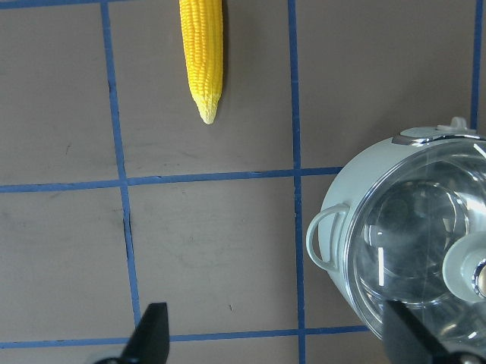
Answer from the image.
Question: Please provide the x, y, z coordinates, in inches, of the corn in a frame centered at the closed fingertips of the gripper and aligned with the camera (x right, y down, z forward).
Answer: (-2.5, -8.3, 10.2)

